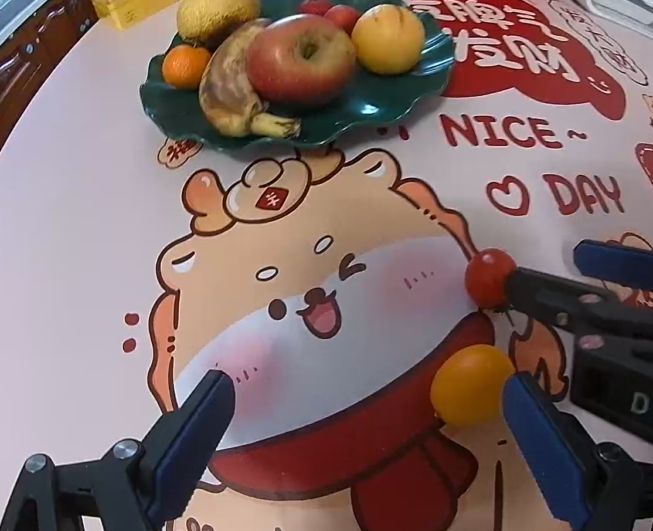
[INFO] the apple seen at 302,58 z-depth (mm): 183
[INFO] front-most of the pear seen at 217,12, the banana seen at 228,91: banana
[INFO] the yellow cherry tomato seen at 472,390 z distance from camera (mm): 124
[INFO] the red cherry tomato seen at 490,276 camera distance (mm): 150
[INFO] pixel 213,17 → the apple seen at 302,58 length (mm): 118
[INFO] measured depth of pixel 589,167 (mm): 202
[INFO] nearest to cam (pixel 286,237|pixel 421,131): pixel 286,237
